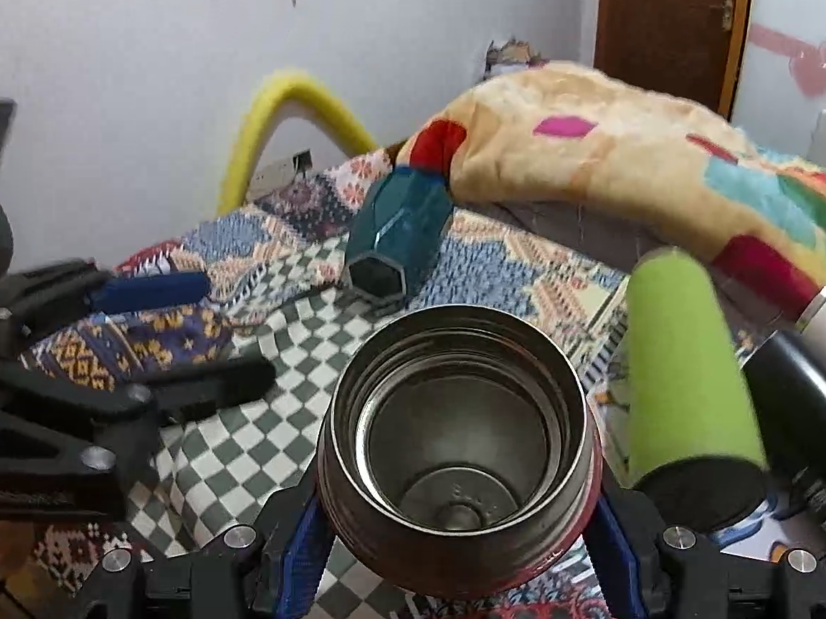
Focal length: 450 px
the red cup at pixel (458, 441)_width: 2.4 inches
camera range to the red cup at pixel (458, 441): 4.2 inches
